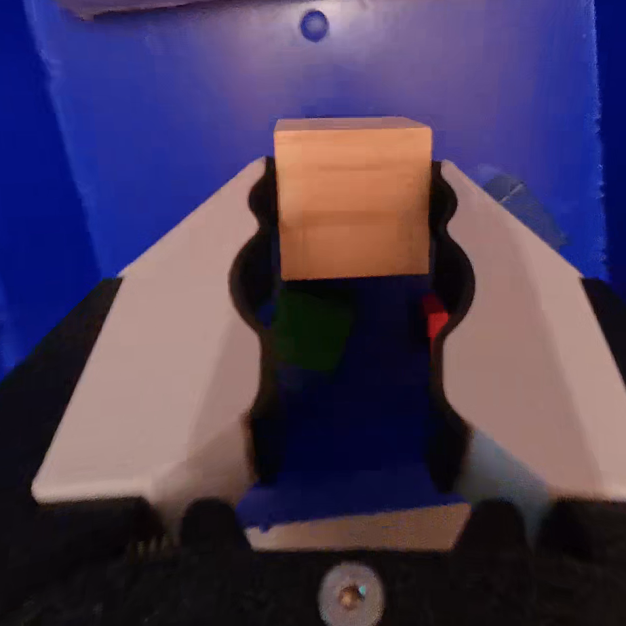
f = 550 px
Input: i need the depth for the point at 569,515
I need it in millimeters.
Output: 64 millimeters.
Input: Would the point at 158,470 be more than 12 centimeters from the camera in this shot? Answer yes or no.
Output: No.
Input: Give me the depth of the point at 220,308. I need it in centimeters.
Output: 9.0 centimeters.
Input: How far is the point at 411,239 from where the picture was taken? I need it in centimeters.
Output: 13.6 centimeters.
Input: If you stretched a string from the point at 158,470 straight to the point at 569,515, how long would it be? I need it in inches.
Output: 1.9 inches.
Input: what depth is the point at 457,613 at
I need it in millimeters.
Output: 53 millimeters.
